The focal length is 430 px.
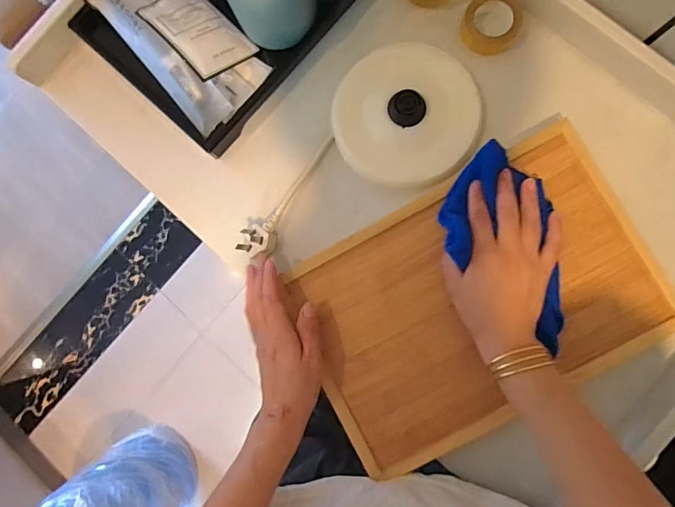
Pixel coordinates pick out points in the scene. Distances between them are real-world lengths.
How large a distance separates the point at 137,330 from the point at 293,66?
3.765 ft

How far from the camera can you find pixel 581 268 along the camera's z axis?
15.85 inches

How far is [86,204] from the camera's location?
4.705ft

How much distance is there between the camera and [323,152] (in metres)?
0.45

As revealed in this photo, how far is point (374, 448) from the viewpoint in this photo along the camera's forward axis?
41.8 cm

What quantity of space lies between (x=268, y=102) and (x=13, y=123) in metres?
1.40

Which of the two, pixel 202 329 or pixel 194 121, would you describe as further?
pixel 202 329

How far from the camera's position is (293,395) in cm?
38.1

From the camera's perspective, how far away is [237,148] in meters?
0.46

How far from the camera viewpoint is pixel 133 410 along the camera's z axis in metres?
1.35

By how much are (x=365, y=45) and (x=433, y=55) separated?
0.08 m

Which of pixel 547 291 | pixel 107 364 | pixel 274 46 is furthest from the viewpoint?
pixel 107 364

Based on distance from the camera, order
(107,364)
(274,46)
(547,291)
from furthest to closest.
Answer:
1. (107,364)
2. (274,46)
3. (547,291)

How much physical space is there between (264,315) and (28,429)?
136.0cm

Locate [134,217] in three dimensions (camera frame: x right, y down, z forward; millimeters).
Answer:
(-639, -114, 1352)

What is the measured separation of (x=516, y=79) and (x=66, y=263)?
1.49 m

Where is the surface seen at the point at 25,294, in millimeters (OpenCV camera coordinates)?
(-1028, 132, 1423)

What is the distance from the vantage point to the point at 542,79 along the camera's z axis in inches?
17.32

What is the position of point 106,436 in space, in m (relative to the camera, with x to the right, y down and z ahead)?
(-0.696, 0.548, 1.329)

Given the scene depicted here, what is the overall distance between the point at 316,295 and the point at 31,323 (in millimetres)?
1408

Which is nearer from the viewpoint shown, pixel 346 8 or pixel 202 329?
pixel 346 8

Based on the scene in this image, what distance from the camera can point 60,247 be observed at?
1436 millimetres

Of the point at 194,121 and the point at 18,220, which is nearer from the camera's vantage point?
the point at 194,121
